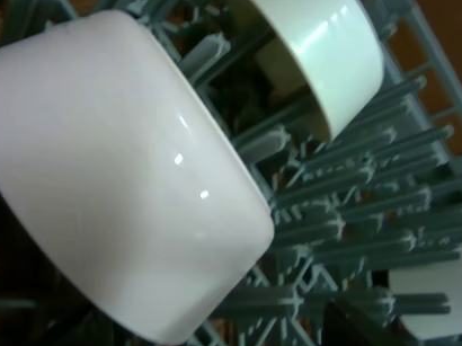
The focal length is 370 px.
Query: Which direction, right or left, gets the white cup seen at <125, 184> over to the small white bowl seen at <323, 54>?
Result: right
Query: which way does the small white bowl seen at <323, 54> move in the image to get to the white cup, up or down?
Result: down
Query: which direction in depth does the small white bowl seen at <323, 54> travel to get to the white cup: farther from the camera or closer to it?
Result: closer
